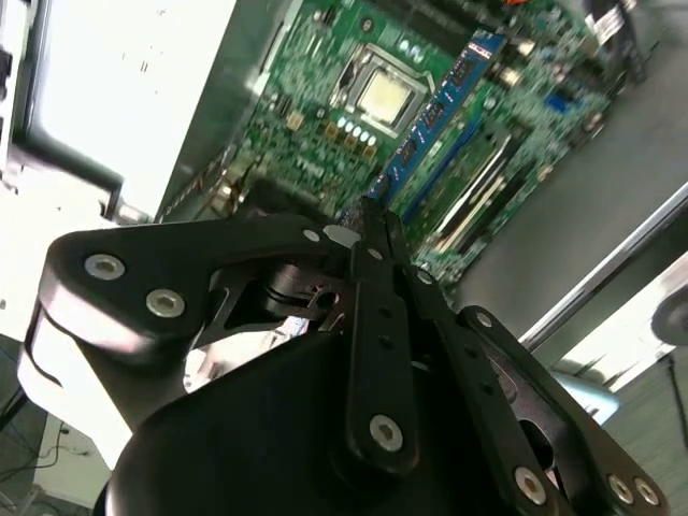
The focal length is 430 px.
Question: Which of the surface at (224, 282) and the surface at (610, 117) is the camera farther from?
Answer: surface at (610, 117)

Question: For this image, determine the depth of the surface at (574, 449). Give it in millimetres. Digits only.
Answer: 91

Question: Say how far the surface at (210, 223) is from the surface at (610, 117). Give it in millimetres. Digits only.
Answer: 342

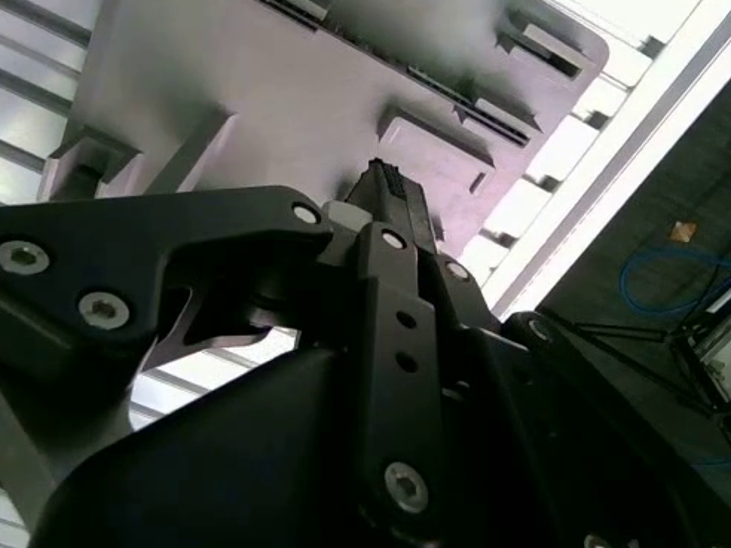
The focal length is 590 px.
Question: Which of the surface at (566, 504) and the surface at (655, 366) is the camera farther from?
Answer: surface at (655, 366)

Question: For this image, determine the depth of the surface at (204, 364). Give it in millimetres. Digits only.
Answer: 390

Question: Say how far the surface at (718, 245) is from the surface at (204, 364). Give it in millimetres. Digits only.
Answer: 1189

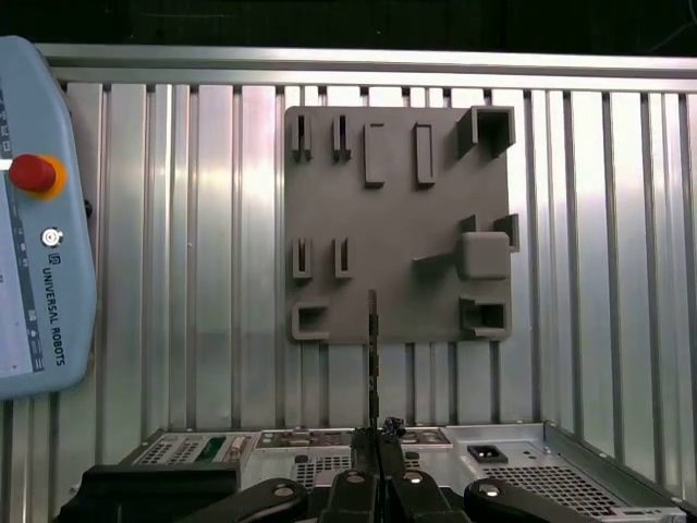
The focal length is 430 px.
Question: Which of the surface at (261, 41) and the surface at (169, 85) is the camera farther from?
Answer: surface at (261, 41)

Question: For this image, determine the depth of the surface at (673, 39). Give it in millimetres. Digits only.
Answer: 1297

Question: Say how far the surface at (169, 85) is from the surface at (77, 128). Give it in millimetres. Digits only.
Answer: 90

